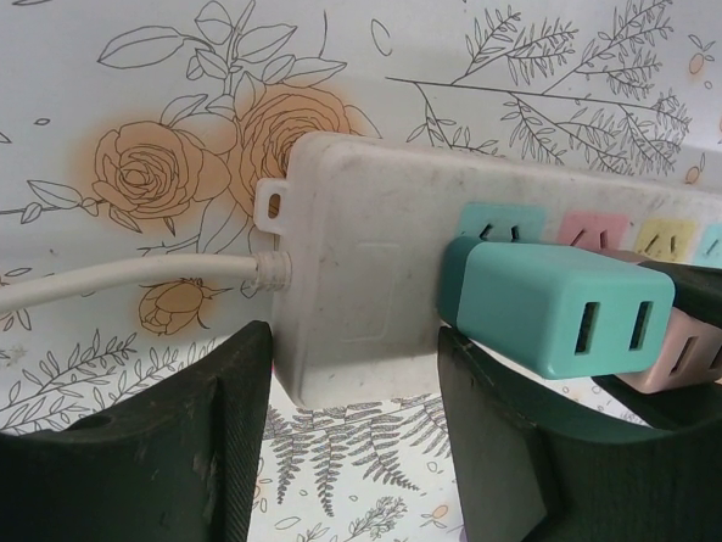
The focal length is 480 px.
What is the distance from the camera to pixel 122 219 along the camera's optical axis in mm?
127

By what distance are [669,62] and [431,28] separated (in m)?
0.116

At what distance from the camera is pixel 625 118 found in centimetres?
19.7

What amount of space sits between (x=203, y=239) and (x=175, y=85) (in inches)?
1.65

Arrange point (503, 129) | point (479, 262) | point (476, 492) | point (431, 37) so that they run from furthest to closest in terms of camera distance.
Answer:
1. point (503, 129)
2. point (431, 37)
3. point (479, 262)
4. point (476, 492)

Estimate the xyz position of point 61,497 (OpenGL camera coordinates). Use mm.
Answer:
(-32, -24, -50)

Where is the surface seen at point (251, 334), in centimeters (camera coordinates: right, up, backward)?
(-3.0, -1.8, -13.1)

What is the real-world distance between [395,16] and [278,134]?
4.9 cm

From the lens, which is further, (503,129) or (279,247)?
(503,129)

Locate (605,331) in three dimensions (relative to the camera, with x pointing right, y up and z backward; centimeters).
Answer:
(5.6, -1.4, -10.9)

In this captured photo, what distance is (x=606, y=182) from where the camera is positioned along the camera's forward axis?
0.159 m

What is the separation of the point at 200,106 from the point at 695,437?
0.410 ft

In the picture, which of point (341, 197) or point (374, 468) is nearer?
point (341, 197)

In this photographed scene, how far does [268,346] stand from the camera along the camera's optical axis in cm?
14.1

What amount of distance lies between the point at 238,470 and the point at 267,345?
0.041 m

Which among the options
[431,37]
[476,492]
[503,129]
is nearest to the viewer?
[476,492]

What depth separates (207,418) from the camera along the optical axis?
3.40 inches

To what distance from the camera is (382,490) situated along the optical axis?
21.2 cm

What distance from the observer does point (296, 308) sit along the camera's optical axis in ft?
0.423

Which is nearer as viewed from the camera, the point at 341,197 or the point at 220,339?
the point at 341,197

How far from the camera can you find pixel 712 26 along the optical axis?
0.657 feet

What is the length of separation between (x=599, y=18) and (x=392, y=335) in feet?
0.455

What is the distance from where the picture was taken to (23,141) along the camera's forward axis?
0.111 meters
